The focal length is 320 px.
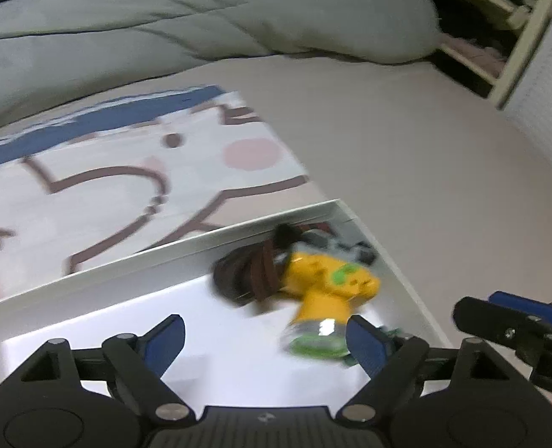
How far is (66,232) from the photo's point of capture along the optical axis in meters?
0.25

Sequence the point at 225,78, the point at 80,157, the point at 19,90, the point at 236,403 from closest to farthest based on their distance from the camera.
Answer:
the point at 236,403, the point at 80,157, the point at 19,90, the point at 225,78

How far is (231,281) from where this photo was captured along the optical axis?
228 mm

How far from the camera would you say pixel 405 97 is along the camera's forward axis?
650mm

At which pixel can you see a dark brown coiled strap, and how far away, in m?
[247, 276], 0.226 m

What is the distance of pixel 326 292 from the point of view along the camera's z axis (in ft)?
0.71

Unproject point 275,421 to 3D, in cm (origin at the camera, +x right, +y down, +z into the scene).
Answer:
(0.0, 4.1, 5.7)

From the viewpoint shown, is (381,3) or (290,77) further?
(381,3)

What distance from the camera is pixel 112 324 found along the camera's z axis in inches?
8.22

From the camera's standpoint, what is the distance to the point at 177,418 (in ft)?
0.18

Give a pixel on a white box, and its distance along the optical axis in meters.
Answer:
(165, 253), 0.214 meters

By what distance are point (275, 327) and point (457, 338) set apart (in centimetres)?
20.3

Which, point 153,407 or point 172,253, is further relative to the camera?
point 172,253

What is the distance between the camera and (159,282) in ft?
0.76

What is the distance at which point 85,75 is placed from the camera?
1.286 ft

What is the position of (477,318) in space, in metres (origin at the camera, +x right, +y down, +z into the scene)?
(0.110, 0.049, 0.141)

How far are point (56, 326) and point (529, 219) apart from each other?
2.397ft

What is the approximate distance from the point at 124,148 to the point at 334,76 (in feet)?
1.58

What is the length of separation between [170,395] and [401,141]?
1.759ft

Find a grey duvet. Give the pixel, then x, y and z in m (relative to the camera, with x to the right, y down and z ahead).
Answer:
[118, 23], at (-0.255, -0.341, 0.402)
